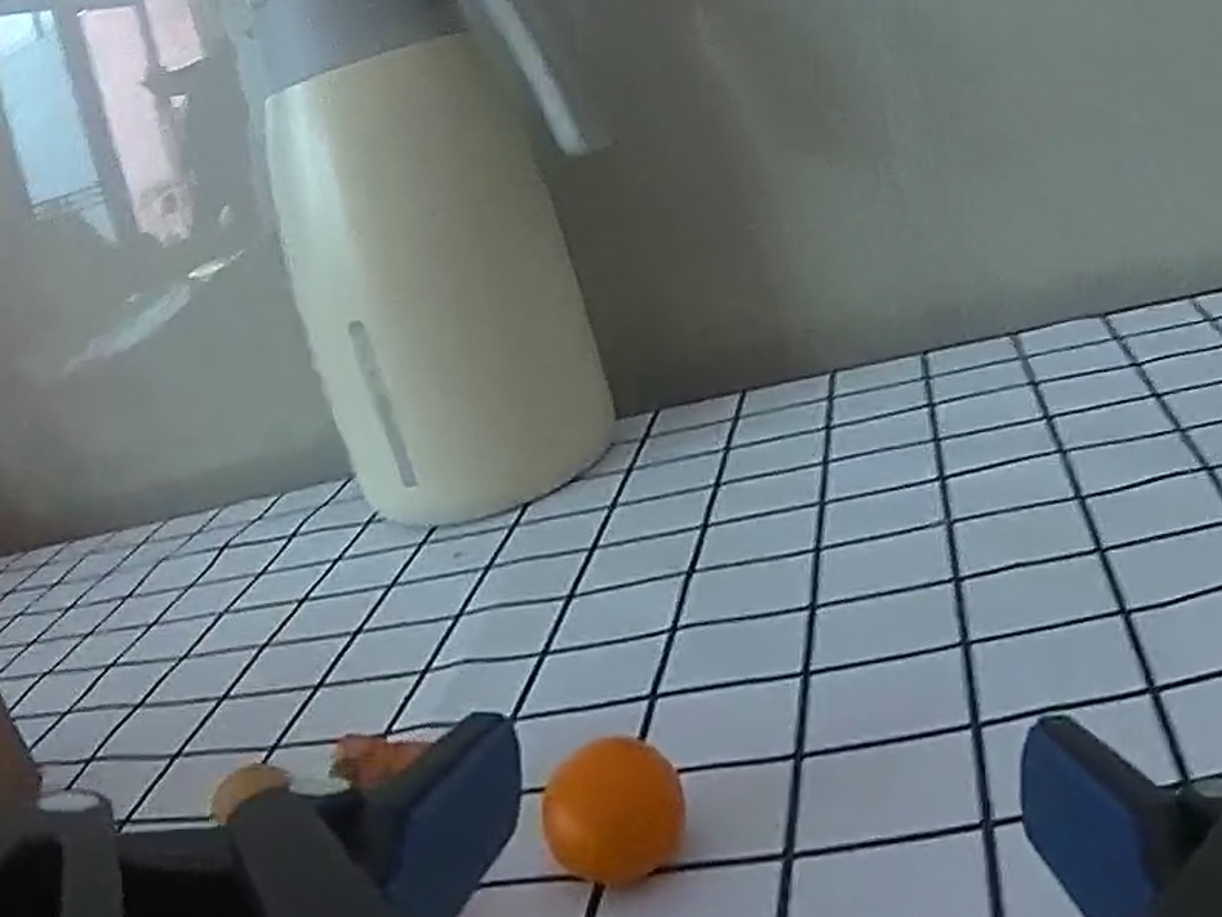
Would `dist(the small orange near (616, 813)) < dist(the cream thermos jug near (428, 263))` evaluate to true, with dist measured from the camera? Answer: Yes
From the camera's view, which side of the cream thermos jug near (428, 263) should you push, left or right, to slide it toward the small orange near (616, 813)? Answer: Left
Suppose someone stood far beyond both objects, looking straight back toward the camera. Which would be farther from them, the cream thermos jug near (428, 263) or the small orange near (616, 813)? Answer: The small orange
At the same range, which of the cream thermos jug near (428, 263) or the small orange near (616, 813) would return fewer points to a depth camera? Answer: The small orange
Is it wrong to say that the cream thermos jug near (428, 263) sits right of the small orange near (616, 813) from the camera's point of view? Answer: Yes
